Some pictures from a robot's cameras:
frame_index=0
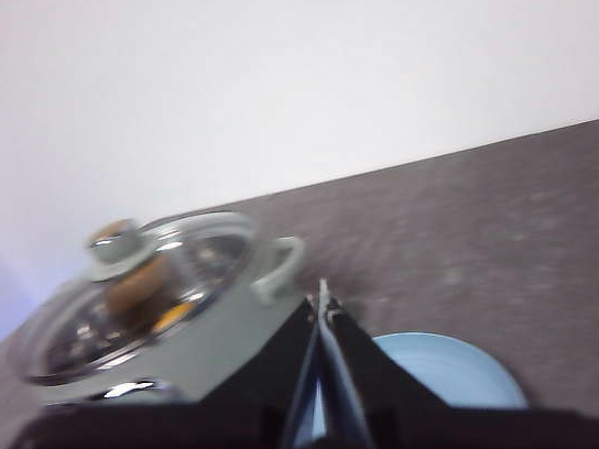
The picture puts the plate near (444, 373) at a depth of 15.3 inches.
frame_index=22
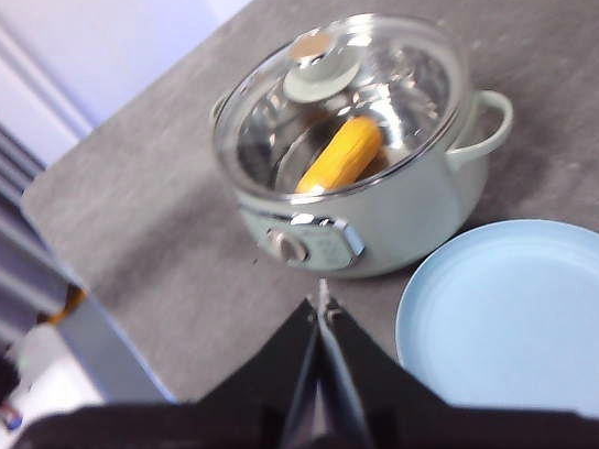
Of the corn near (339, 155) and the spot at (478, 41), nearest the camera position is the corn near (339, 155).
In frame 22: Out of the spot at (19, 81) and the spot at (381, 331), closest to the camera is the spot at (381, 331).
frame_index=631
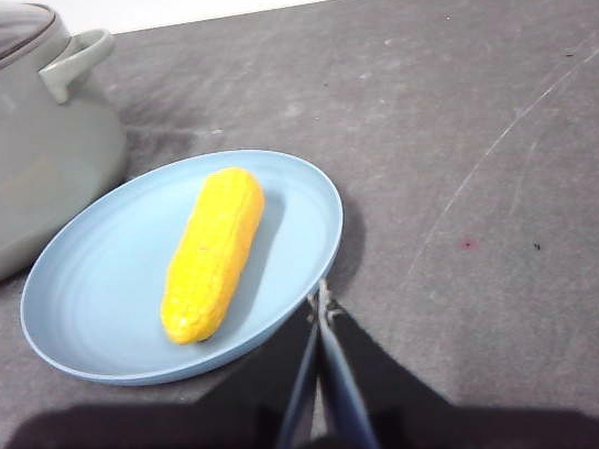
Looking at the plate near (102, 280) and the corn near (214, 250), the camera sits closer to the corn.
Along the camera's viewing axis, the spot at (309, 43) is 23.2 inches out.
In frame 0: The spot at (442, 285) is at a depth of 19.4 inches.
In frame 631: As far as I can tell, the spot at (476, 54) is 18.4 inches from the camera.
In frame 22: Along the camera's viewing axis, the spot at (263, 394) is 3.2 inches out.
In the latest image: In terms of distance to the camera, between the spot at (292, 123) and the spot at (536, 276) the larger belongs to the spot at (292, 123).
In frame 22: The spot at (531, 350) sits 14.7 inches from the camera.
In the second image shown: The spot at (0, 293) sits 64.0 inches from the camera.
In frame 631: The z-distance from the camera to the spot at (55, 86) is 12.8 inches.
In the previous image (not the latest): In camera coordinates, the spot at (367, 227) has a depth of 15.5 inches.
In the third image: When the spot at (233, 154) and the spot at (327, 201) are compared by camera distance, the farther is the spot at (233, 154).
